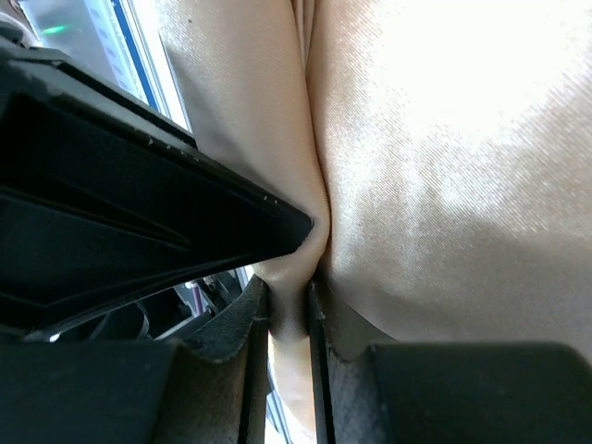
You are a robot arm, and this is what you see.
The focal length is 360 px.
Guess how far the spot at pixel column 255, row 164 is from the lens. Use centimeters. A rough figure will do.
I'd estimate 10 centimeters.

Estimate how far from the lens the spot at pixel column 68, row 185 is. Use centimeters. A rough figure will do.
About 8 centimeters from the camera.

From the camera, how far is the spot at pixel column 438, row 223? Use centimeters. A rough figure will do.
About 8 centimeters.

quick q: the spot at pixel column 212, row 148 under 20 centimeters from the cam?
Yes.

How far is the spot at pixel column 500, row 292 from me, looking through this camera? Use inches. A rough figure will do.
The camera is 3 inches from the spot at pixel column 500, row 292.

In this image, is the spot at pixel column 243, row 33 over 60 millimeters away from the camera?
Yes.

